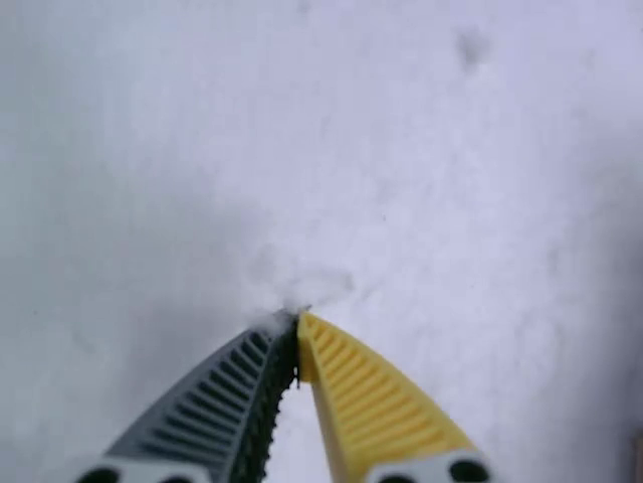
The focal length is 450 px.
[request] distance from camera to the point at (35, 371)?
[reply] It's about 15.1 centimetres away.
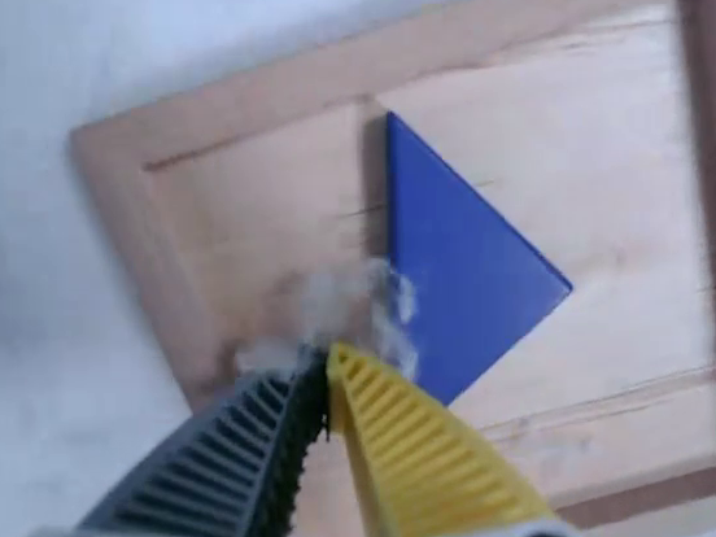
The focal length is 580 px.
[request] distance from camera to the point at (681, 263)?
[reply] It's about 11.7 centimetres away.
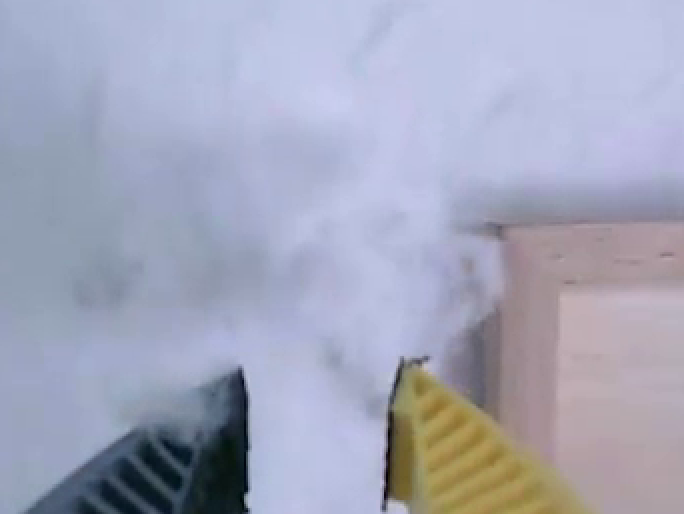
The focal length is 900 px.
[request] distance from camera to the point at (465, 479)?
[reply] It's about 10.8 centimetres away.
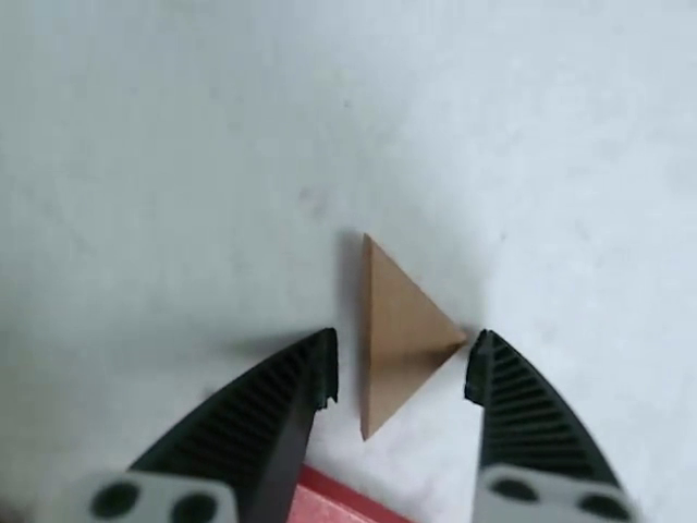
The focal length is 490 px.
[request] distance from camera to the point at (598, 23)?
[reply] It's about 13.0 centimetres away.
